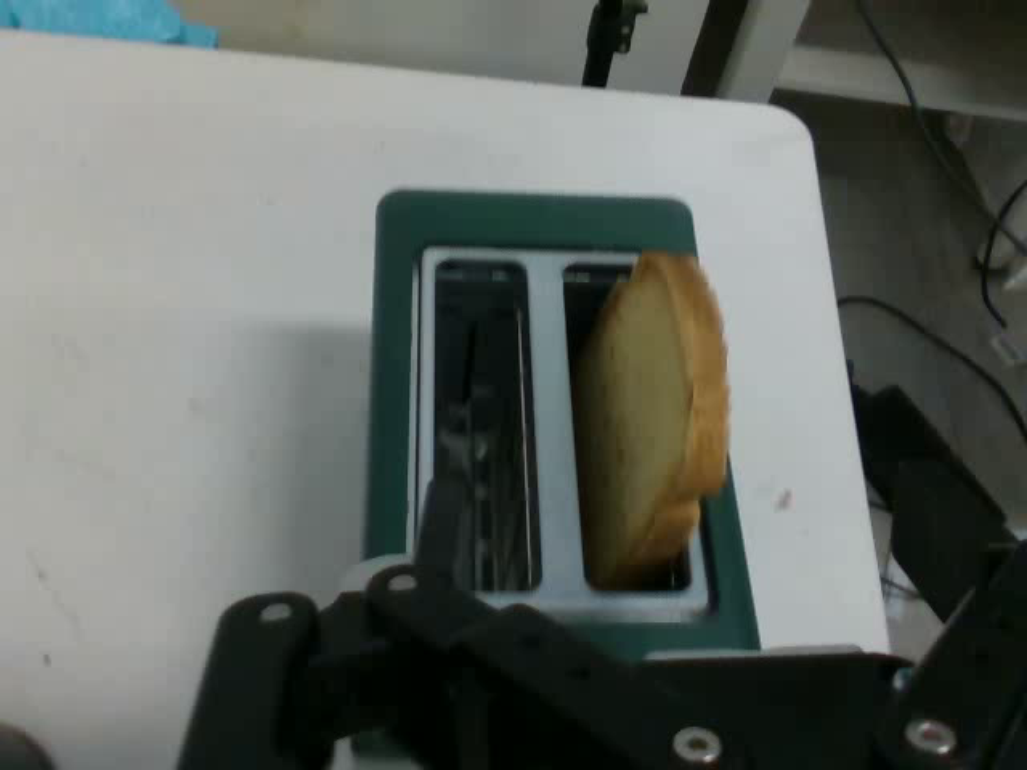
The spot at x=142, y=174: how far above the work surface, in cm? 0 centimetres.
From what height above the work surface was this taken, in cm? 48 centimetres.
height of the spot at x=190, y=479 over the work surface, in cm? 0 centimetres.
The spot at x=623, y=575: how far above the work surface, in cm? 15 centimetres.
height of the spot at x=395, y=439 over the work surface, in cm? 17 centimetres.
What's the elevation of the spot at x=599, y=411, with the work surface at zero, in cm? 14 centimetres.
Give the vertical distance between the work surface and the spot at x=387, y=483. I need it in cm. 17 centimetres.
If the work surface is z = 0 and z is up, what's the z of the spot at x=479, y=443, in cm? 7 centimetres.
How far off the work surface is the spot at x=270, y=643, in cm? 35 centimetres.
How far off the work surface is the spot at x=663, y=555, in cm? 17 centimetres.
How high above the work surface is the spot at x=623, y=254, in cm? 17 centimetres.
